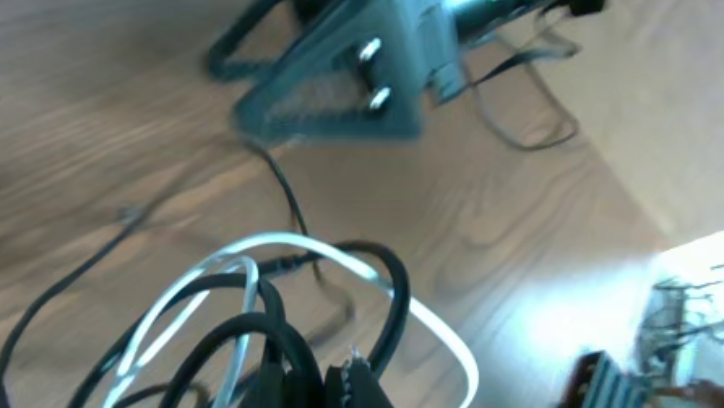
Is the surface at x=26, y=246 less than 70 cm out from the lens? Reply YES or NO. YES.
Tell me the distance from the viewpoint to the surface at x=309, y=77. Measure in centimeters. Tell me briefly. About 21.0 cm from the camera.
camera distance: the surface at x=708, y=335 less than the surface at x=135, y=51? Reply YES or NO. NO.
